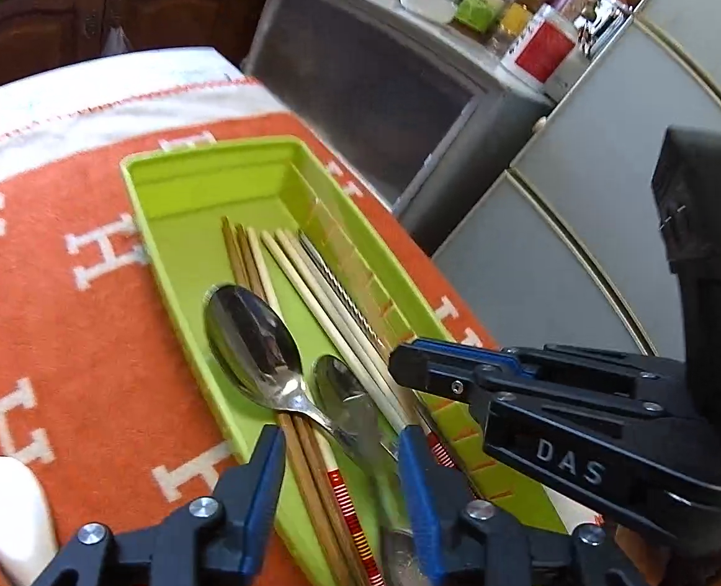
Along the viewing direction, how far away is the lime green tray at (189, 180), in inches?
about 8.2 inches
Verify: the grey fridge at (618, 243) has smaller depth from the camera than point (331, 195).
no
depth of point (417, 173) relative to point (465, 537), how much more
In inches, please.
about 22.0 inches
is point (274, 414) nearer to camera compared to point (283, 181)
yes
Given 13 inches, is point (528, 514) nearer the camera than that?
yes
